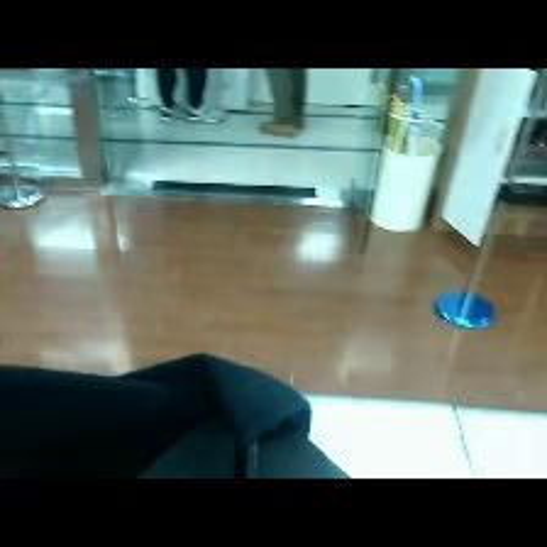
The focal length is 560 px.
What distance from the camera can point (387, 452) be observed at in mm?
866

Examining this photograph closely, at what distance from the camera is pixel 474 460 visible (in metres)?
0.87

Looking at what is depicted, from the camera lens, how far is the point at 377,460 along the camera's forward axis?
85.5 centimetres

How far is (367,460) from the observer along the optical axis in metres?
0.85

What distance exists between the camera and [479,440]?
0.90m

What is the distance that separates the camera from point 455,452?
87.2 cm

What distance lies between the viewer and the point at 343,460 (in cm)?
85.3

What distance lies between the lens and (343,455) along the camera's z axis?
859 mm
